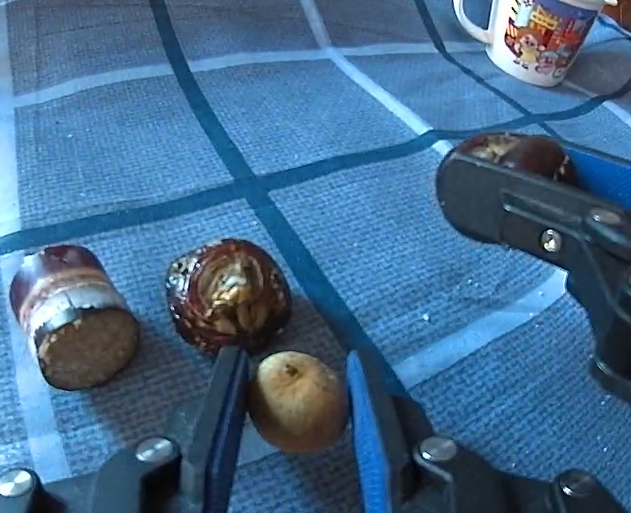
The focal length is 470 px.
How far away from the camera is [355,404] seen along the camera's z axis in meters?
0.10

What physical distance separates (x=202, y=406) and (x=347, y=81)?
0.766 feet

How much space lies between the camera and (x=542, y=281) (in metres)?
0.18

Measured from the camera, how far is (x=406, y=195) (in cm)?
20.7

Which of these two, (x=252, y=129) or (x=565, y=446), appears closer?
(x=565, y=446)

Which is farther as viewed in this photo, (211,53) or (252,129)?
(211,53)

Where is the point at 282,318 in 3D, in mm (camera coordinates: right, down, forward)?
(-10, 19, 141)

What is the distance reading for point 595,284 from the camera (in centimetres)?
7.2

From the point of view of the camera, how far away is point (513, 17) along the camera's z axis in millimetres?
300

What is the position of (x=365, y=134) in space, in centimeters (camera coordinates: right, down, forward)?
(2.6, -6.3, 23.5)

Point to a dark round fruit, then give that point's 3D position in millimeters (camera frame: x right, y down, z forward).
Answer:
(229, 295), at (-25, 11, 132)

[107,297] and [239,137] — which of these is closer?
[107,297]

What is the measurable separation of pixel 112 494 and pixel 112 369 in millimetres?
70

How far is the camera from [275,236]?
0.596 feet

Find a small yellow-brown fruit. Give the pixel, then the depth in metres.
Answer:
[299,401], 0.107 metres

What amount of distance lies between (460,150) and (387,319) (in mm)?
64

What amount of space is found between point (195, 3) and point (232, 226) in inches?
6.98

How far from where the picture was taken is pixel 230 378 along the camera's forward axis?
4.05 inches

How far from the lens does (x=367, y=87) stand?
0.27 m
